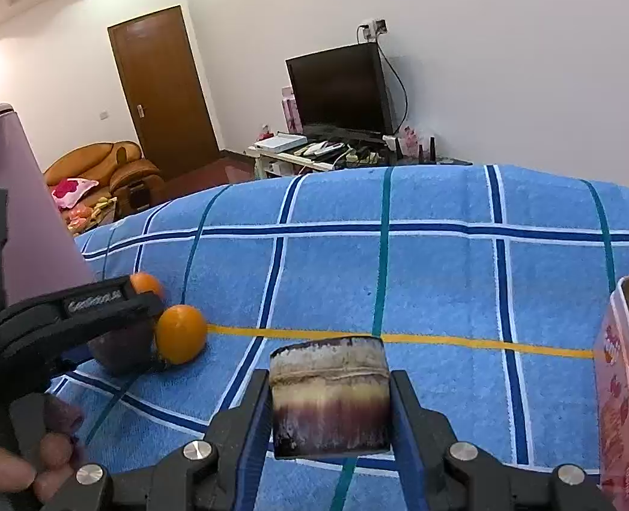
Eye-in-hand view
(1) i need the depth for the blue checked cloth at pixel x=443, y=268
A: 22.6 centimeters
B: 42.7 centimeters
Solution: A
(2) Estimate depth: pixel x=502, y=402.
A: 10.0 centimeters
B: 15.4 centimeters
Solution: B
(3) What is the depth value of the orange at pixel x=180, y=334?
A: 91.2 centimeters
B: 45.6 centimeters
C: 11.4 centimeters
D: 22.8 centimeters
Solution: D
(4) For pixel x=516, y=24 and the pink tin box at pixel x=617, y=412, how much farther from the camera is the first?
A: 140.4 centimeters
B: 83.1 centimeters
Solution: B
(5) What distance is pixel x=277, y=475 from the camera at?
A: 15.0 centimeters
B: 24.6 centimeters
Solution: A
